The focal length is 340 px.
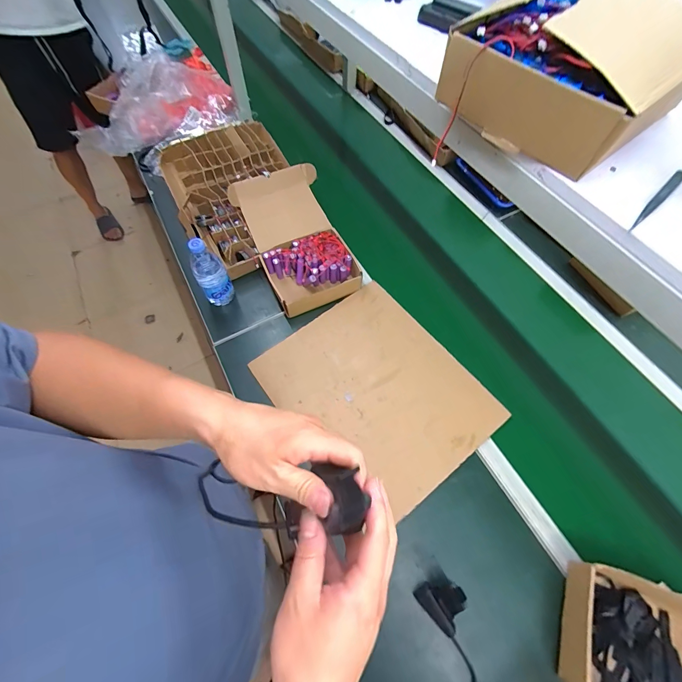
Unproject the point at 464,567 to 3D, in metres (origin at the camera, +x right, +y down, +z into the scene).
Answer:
(0.224, 0.412, 0.632)

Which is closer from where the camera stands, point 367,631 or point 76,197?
point 367,631

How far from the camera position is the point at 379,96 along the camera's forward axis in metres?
1.312

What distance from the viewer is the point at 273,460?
27.0 cm

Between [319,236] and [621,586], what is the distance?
3.006ft

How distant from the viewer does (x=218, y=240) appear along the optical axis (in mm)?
882

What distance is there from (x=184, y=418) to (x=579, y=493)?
1.329 metres

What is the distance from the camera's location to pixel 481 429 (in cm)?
73.5

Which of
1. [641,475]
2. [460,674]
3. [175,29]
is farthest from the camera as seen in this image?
[175,29]

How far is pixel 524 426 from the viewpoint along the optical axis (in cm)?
133.1

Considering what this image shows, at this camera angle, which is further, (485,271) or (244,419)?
(485,271)

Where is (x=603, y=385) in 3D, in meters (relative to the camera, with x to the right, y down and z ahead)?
(0.860, 0.146, 1.139)

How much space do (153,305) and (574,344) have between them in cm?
197.1

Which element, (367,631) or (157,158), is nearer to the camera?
(367,631)

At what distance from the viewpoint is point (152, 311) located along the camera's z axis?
1859mm

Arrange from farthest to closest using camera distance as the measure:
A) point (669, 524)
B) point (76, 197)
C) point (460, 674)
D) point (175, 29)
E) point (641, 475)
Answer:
point (76, 197) > point (175, 29) > point (641, 475) > point (669, 524) > point (460, 674)

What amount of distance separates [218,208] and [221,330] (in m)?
0.330

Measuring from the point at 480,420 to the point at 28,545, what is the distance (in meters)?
0.731

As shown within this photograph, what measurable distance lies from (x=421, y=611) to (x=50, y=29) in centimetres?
186.0

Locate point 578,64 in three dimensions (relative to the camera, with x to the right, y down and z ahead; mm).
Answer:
(213, -249, 304)

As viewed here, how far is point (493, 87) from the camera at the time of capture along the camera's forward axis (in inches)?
13.72

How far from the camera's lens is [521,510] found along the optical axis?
67.4 centimetres

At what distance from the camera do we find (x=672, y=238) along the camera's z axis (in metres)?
0.319
